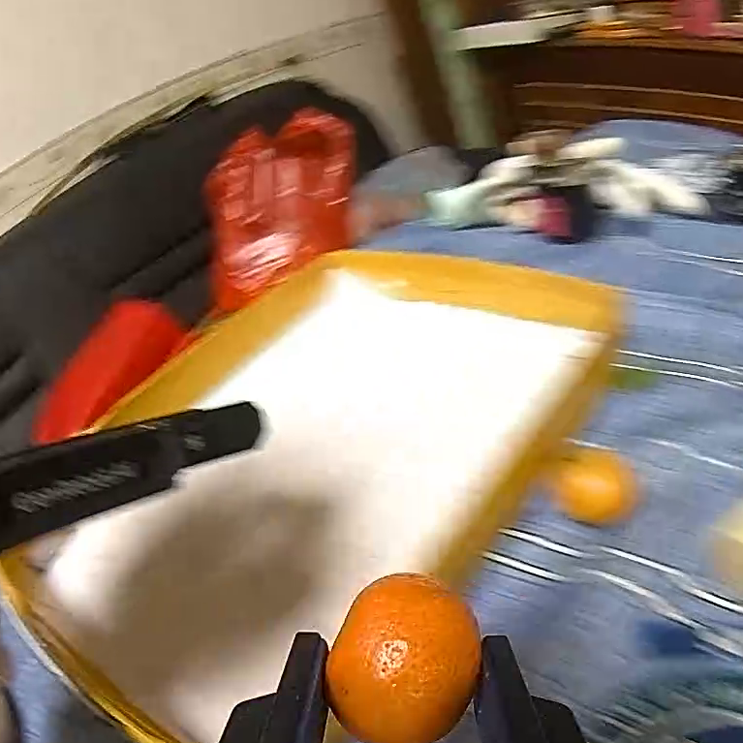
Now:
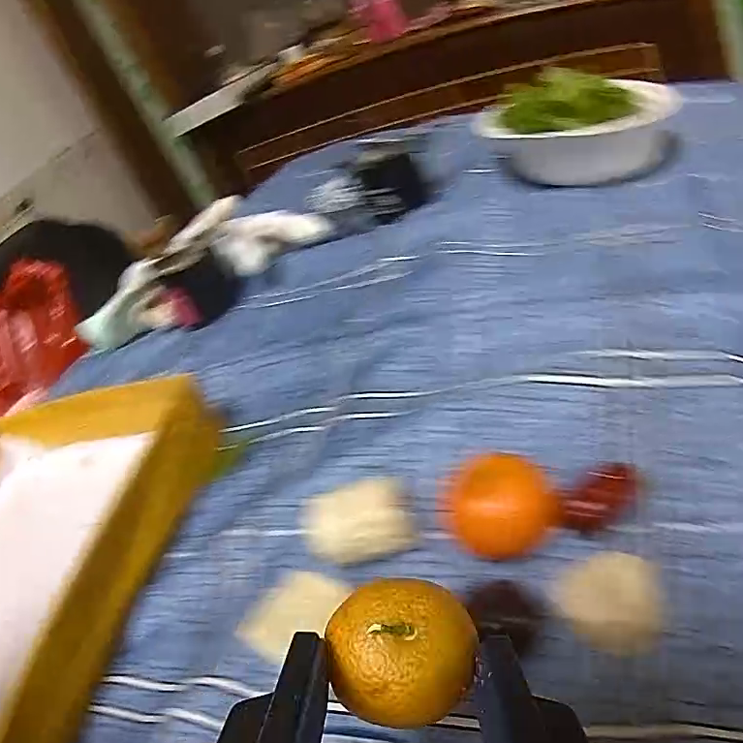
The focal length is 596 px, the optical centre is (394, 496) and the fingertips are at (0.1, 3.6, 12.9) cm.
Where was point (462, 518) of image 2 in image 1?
out of view
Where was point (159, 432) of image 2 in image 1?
[601, 332]
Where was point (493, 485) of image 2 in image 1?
out of view
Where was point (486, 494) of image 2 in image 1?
out of view
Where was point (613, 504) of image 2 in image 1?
out of view
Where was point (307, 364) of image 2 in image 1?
[696, 323]
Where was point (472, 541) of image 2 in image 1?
out of view
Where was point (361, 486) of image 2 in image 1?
out of view
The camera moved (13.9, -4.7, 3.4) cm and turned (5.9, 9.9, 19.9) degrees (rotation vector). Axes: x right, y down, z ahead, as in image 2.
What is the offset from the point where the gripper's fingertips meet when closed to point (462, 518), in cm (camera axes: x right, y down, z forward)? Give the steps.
In image 1: out of view, so can't triangulate
Estimated depth ≈ 18.9 cm
Right of the camera = (x − centre x) × depth / focal length = (462 − 394) × 18.9 / 596 = 2.2 cm
Down from the camera = (y − centre y) × depth / focal length = (518 − 496) × 18.9 / 596 = 0.7 cm
Offset = (right, down, depth) − fingertips = (2.2, 0.7, 18.9) − (0.1, 3.6, 12.9) = (2.1, -2.9, 6.0) cm
Would closing now pinch that exact spot? no
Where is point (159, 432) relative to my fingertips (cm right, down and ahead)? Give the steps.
In image 1: (601, 332)
Lens distortion: too large to triangulate
Estimated depth ≈ 26.8 cm
Right of the camera ≈ -11.2 cm
Down from the camera ≈ -3.1 cm
Offset = (right, down, depth) − fingertips = (-11.2, -3.1, 26.8) − (0.1, 3.6, 12.9) = (-11.3, -6.7, 13.9) cm
Would closing now pinch that exact spot? no
